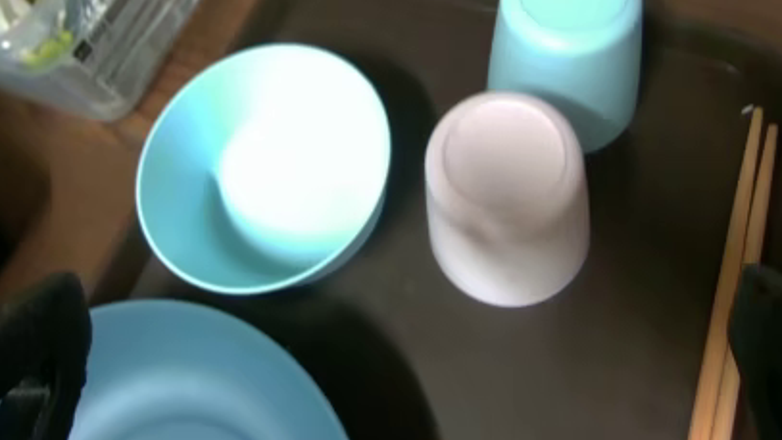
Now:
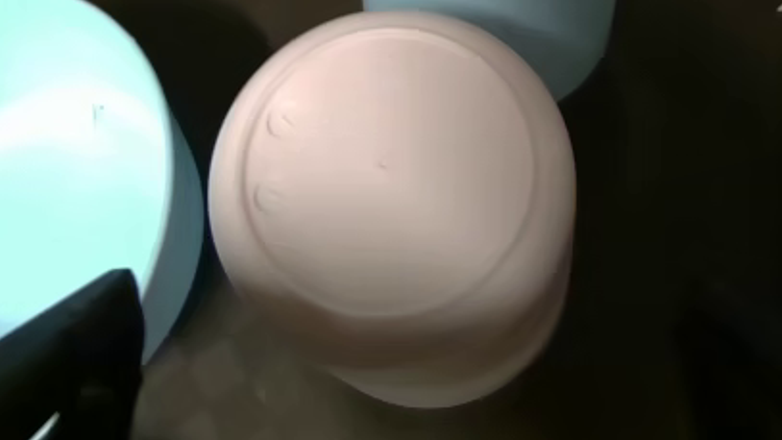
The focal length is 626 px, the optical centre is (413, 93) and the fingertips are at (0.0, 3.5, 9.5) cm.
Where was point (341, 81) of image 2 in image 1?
[487, 122]
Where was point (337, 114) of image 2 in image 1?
[484, 135]
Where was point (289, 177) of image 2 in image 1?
[462, 158]
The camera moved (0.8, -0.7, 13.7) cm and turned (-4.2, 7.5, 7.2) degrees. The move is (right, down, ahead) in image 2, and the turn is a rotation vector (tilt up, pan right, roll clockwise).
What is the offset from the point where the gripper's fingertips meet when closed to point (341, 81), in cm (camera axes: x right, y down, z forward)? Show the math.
Same point in image 1: (487, 122)
Lens distortion: small
Without the rotation = (487, 122) rotated by (4.2, -7.5, -7.2) degrees = (405, 72)
Disparity in x = 405 - 341 = 64 px
Pixels from centre = 405 - 413 = -8 px
Depth = (focal length * move right - pixels from centre * move ahead) / disparity = (626 * 0.8 - (-8) * 13.7) / 64 = (500.8 - (-109.6)) / 64 = 610.4 / 64 = 9.5 cm
Right of the camera = (x - centre x) * depth / focal length = (341 - 413) * 9.5 / 626 = -1.1 cm
Down from the camera = (y - centre y) * depth / focal length = (81 - 93) * 9.5 / 626 = -0.2 cm
From the fingertips = (right, down, depth) - fingertips = (-1.1, -0.2, 9.5) - (0.0, 3.5, 9.5) = (-1.1, -3.7, 0.0) cm
Is that point where the fingertips would close? no
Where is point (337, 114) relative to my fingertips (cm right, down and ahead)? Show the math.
Same point in image 1: (484, 135)
Lens distortion: small
Without the rotation = (484, 135) rotated by (4.2, -7.5, -7.2) degrees = (404, 85)
Disparity in x = 404 - 337 = 67 px
Pixels from centre = 404 - 413 = -9 px
Depth = (focal length * move right - pixels from centre * move ahead) / disparity = (626 * 0.8 - (-9) * 13.7) / 67 = (500.8 - (-123.3)) / 67 = 624.1 / 67 = 9.3 cm
Right of the camera = (x - centre x) * depth / focal length = (337 - 413) * 9.3 / 626 = -1.1 cm
Down from the camera = (y - centre y) * depth / focal length = (114 - 93) * 9.3 / 626 = 0.3 cm
From the fingertips = (right, down, depth) - fingertips = (-1.1, 0.3, 9.3) - (0.0, 3.5, 9.5) = (-1.1, -3.2, -0.2) cm
Is that point where the fingertips would close? no
